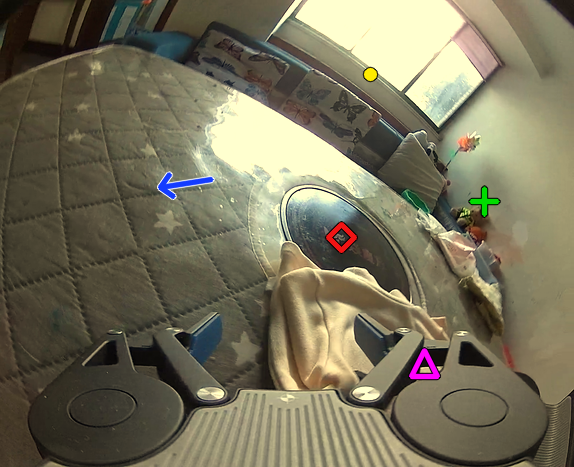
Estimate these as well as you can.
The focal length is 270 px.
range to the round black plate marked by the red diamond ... 0.35 m
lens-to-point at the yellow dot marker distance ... 2.05 m
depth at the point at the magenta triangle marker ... 0.09 m
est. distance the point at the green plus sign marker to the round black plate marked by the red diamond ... 2.21 m
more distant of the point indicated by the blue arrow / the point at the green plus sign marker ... The point at the green plus sign marker
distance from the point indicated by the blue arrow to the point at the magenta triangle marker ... 0.24 m
